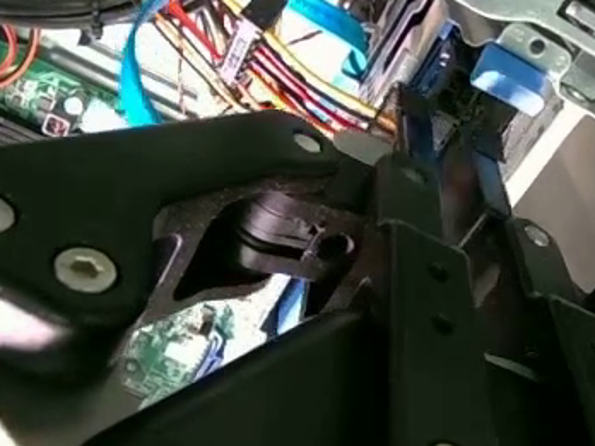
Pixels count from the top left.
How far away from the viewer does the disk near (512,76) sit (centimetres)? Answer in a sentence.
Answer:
Measured from the camera, the disk near (512,76) is 14 cm away.
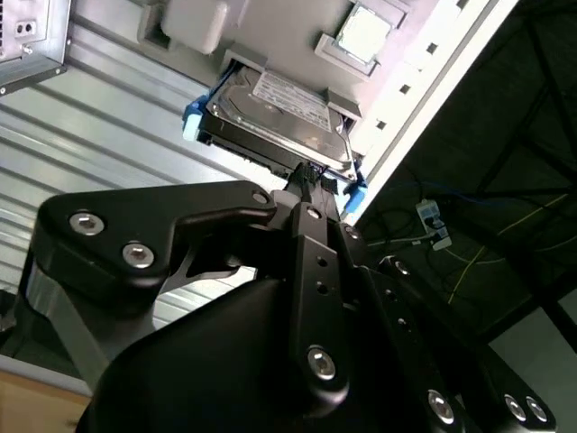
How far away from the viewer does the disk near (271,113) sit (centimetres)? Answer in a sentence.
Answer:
Measured from the camera, the disk near (271,113) is 23 cm away.
